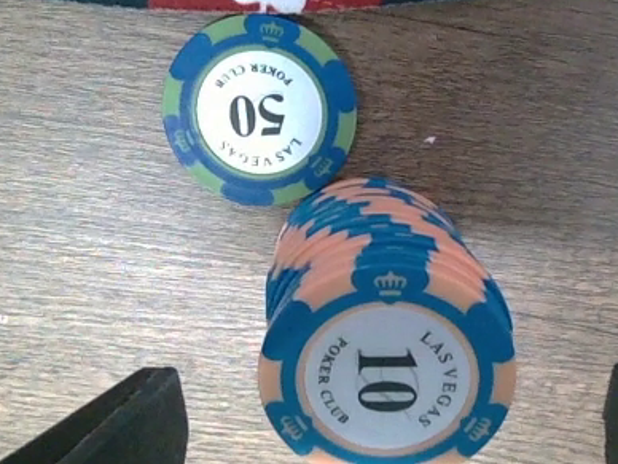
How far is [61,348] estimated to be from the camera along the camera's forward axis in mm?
157

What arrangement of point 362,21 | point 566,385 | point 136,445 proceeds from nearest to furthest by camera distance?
1. point 136,445
2. point 362,21
3. point 566,385

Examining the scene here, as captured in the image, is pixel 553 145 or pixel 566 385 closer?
pixel 553 145

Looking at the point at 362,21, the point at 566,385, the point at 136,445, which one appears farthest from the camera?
the point at 566,385

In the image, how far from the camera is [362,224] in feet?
0.33

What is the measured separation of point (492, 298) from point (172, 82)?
7.7 centimetres

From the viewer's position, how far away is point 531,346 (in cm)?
14.5

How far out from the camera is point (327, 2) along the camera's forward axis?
4.68 inches

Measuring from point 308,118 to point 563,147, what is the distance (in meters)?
0.06

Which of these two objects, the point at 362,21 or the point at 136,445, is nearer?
the point at 136,445

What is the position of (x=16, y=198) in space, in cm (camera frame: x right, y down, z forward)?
(-6.3, -0.8, 14.4)

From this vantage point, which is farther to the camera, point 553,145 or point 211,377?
point 211,377

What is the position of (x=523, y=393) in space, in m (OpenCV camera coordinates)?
(0.053, 0.039, 0.150)

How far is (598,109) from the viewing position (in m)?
0.12

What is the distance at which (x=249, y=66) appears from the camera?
125 millimetres

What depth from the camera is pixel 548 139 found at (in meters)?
0.13

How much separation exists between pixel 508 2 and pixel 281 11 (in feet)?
0.15

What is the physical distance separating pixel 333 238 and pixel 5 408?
0.11 meters

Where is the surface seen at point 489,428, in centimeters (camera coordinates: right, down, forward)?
(2.9, 3.1, 9.8)

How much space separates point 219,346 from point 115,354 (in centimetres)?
2.5

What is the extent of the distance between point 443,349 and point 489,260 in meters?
0.05

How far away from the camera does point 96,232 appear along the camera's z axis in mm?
145

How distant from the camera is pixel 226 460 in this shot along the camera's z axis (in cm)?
16.5
